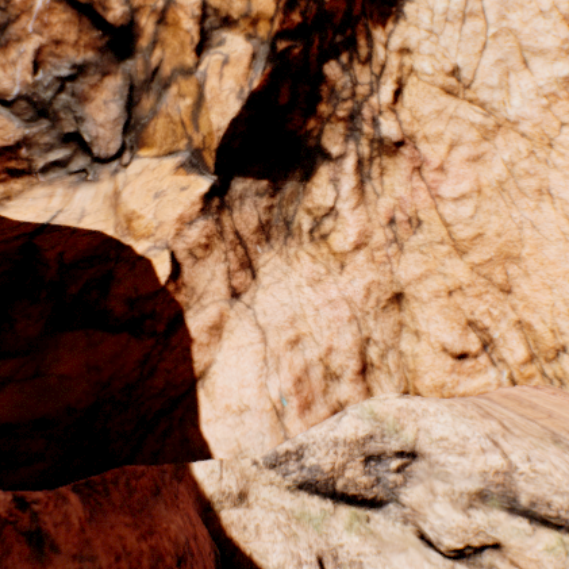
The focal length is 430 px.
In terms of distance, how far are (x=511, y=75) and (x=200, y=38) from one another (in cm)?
968

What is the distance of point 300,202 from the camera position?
497 inches

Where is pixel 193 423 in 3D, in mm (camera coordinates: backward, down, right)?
(-8285, 2580, -1725)

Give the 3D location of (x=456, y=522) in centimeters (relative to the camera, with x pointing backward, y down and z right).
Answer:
(-707, 360, 260)

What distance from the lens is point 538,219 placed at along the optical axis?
12669 millimetres

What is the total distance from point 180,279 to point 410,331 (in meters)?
5.92

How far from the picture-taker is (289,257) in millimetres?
11987

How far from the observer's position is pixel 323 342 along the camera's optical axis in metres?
10.2

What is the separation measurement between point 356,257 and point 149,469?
746 centimetres

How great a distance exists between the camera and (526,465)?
7.21 m

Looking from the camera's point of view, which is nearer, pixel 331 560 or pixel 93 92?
pixel 331 560

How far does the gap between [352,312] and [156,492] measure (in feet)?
21.3

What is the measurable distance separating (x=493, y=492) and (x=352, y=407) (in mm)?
2417

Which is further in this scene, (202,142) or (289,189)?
(289,189)

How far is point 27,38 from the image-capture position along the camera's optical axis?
38.0 ft

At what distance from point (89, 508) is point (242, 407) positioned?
4039mm

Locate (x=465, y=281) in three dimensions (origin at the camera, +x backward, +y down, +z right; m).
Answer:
(-11.79, -0.12, 4.79)

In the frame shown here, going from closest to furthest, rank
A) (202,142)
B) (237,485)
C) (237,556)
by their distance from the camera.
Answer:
(237,556)
(237,485)
(202,142)

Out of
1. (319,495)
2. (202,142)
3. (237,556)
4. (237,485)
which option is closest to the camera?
(237,556)

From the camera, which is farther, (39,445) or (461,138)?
(461,138)

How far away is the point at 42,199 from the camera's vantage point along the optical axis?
11.5 m

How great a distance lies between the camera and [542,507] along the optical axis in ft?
22.7

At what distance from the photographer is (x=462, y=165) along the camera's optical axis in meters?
12.5
